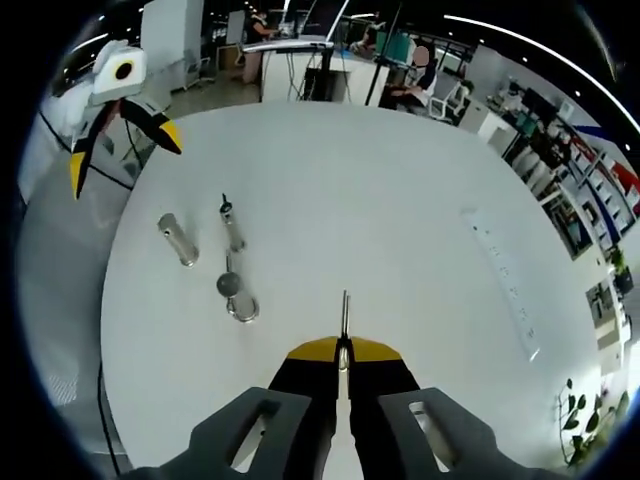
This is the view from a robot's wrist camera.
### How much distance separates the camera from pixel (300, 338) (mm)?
182 millimetres.

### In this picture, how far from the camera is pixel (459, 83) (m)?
1.667 metres.

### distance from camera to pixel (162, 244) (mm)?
202 millimetres.

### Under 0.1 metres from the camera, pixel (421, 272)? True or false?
False.

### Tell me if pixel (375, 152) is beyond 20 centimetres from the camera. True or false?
True.

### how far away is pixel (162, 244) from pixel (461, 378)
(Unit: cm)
39.1 centimetres.

